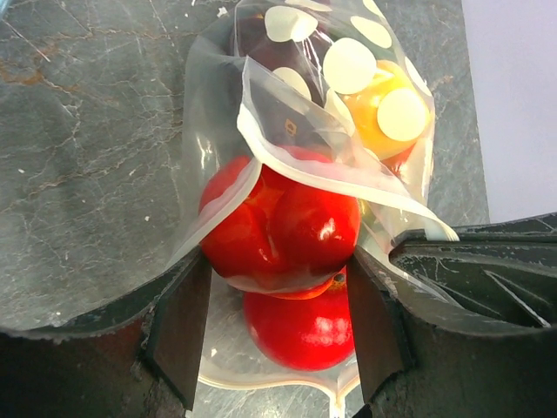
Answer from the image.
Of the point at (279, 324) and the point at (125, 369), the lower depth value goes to the point at (125, 369).
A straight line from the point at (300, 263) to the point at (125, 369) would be 0.064 m long.
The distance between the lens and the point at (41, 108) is 0.164 m.
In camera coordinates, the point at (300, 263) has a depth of 0.116 m.
